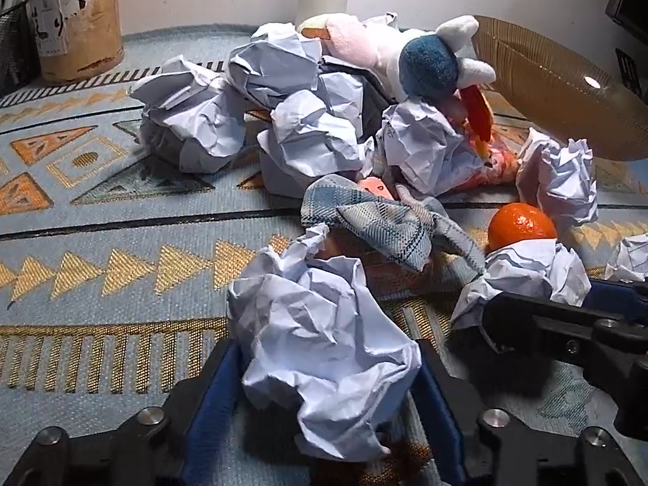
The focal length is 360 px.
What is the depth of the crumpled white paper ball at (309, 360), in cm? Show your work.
Actual size: about 4.8 cm
Edges: (250, 402), (383, 311)
Size in the image = sqrt((383 - 250)^2 + (402 - 311)^2) = 161 px
Distance from the camera = focal length * actual size / size in the image = 360 * 4.8 / 161 = 10.7 cm
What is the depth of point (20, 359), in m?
0.113
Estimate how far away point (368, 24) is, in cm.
25.9
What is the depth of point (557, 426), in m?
0.124
